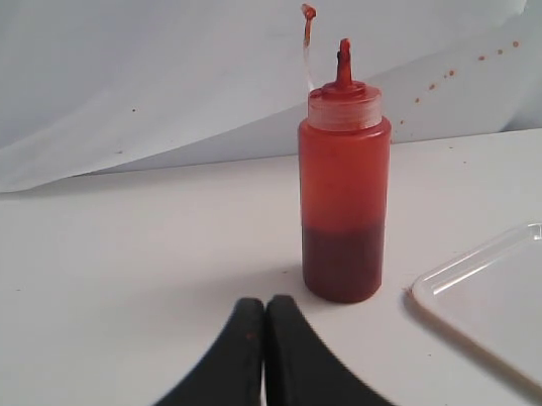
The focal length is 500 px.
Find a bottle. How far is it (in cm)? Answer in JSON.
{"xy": [345, 133], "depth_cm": 34.2}
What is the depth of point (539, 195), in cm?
54.0
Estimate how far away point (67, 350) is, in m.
0.379
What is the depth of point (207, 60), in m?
0.580
